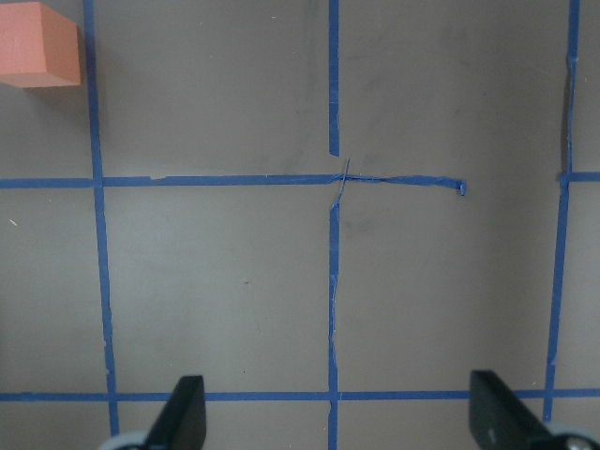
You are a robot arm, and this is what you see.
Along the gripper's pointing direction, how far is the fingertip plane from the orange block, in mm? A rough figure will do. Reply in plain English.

That'd be 230 millimeters.

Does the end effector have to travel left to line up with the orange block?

Yes

